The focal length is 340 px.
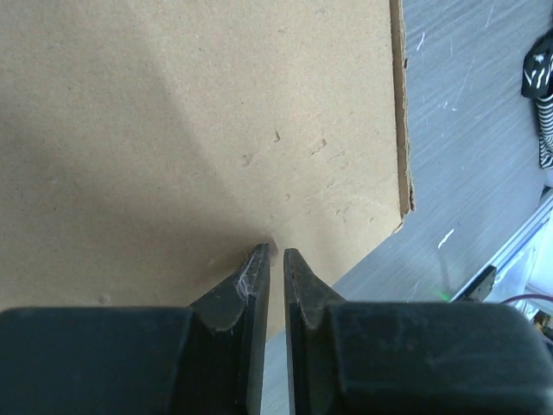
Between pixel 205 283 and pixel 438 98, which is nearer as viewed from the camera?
pixel 205 283

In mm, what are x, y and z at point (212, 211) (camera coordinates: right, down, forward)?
(-27, 1, 143)

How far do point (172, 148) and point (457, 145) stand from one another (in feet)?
0.981

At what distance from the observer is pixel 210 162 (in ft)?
0.451

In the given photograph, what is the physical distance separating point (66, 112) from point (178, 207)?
0.163 ft

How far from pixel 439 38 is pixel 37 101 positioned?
259 mm

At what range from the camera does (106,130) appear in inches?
4.46

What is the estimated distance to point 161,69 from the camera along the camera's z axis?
0.117 metres

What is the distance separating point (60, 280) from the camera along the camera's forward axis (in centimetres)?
11.7

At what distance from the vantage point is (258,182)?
0.153 meters

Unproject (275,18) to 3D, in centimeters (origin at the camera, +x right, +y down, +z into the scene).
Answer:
(-0.1, -7.7, 13.6)

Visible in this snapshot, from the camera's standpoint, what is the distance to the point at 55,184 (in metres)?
0.109

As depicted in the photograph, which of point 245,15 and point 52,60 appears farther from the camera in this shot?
point 245,15

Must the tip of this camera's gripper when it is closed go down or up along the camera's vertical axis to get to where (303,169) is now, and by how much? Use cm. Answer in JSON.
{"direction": "up", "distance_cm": 3.6}

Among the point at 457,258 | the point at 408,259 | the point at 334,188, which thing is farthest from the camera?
the point at 457,258

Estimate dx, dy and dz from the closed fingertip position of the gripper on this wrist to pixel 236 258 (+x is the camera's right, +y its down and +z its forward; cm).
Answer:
(-1.6, 0.5, 0.3)

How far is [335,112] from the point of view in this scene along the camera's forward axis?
0.169m

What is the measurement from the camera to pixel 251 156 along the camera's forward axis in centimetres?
14.8

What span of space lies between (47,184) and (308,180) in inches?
4.28

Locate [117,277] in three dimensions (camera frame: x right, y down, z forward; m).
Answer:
(-0.060, 0.026, 0.127)

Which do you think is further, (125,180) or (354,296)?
(354,296)

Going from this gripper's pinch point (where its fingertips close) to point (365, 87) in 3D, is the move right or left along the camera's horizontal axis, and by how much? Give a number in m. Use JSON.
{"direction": "right", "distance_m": 0.049}

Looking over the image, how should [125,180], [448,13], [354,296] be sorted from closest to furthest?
[125,180], [448,13], [354,296]

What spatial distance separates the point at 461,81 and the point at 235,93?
0.791 feet

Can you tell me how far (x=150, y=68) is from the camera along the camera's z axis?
0.378ft

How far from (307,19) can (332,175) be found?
74 millimetres

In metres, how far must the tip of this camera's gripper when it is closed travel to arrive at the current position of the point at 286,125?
0.055
